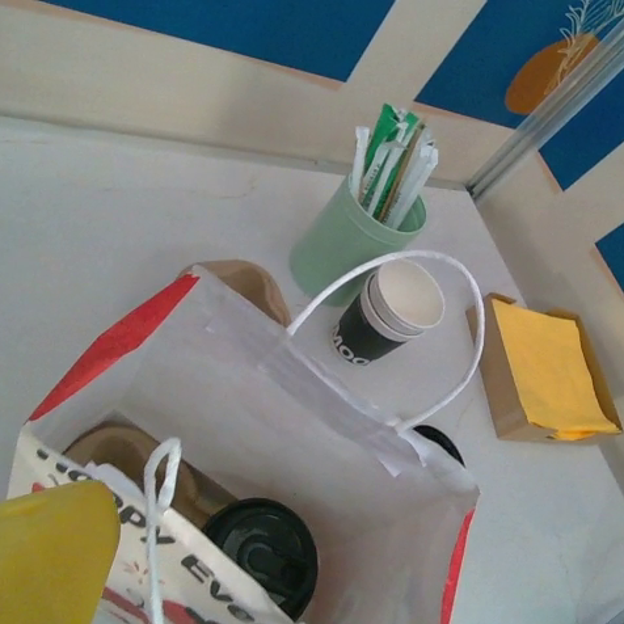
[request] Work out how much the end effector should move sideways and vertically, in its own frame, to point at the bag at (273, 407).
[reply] The in-plane displacement from the gripper axis to the bag at (273, 407) amounts to 0.063 metres to the left and 0.129 metres down.
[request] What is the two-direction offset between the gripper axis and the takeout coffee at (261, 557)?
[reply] The gripper should go 0.073 metres to the left and 0.225 metres down.
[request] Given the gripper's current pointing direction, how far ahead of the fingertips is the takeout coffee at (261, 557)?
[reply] 0.170 metres forward.
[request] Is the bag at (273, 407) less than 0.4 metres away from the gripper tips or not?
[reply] Yep
